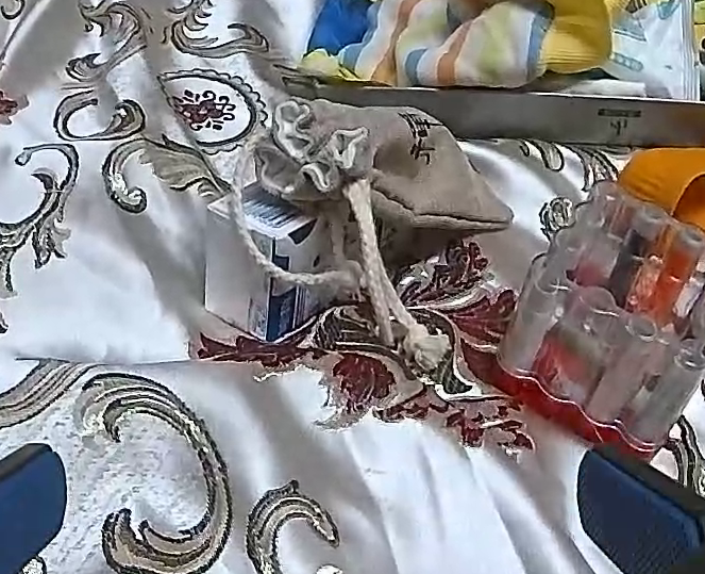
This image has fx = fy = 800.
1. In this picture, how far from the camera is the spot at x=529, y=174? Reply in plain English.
That's 0.411 metres.
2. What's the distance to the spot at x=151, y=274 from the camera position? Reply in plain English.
The camera is 0.330 metres from the spot at x=151, y=274.
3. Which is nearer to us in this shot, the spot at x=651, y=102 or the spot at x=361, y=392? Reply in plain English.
Closer: the spot at x=361, y=392
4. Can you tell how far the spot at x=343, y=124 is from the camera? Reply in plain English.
Depth: 0.302 metres.
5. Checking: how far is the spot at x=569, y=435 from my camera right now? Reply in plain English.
0.294 metres.
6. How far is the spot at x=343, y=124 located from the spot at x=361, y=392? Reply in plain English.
I get 0.103 metres.
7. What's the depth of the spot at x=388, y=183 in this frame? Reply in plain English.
Somewhere near 0.331 metres.
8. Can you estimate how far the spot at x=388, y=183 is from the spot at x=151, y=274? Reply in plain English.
They're about 0.107 metres apart.
